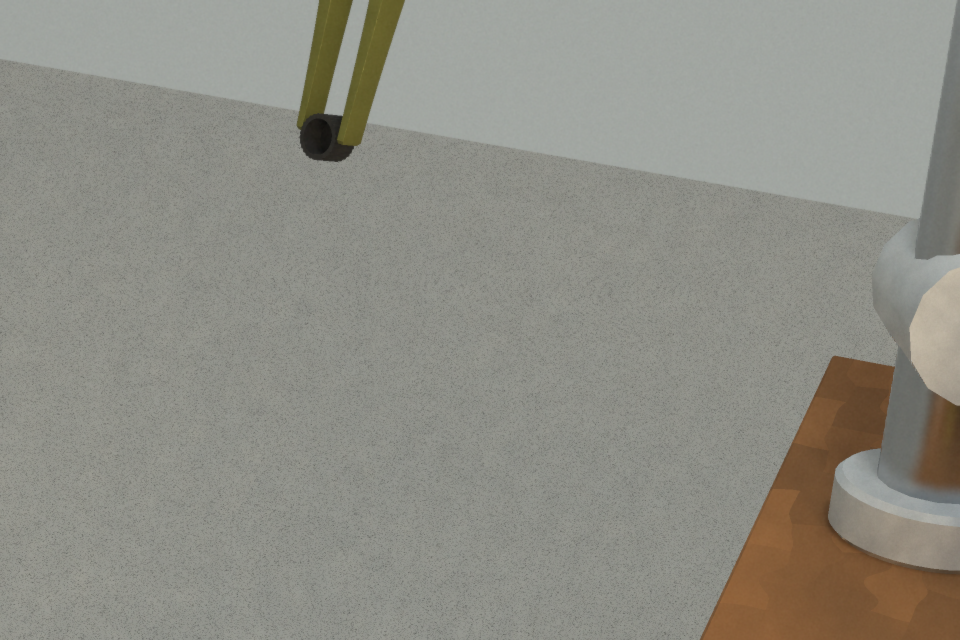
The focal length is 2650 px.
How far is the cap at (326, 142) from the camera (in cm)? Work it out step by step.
Actual size ≈ 2.6 cm
Opposite edges: (325, 160), (329, 114)
Apparent size = √((329 − 325)² + (160 − 114)²) = 46 px
Distance from the camera = focal length × actual size ÷ apparent size = 2650 × 2.6 ÷ 46 = 149.8 cm
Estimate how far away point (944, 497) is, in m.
1.520
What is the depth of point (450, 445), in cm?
400.3
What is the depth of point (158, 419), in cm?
397.1
